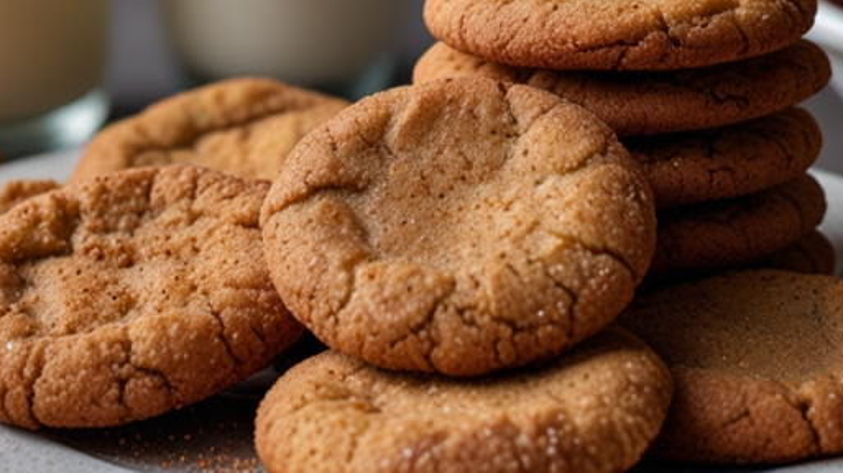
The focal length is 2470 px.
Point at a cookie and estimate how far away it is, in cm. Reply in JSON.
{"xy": [663, 89], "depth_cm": 43.9}
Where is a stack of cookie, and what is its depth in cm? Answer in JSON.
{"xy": [664, 82], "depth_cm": 44.1}
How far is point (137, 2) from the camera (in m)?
0.739
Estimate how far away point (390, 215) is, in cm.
42.6
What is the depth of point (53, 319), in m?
0.434
